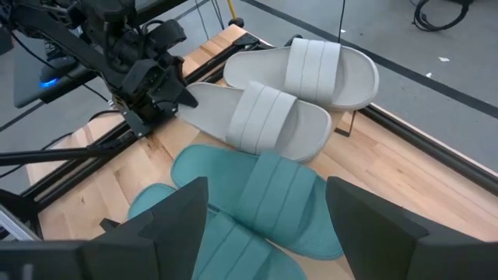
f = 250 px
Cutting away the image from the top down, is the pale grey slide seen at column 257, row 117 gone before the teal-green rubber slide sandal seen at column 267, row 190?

yes

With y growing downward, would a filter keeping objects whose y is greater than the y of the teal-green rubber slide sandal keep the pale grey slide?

no

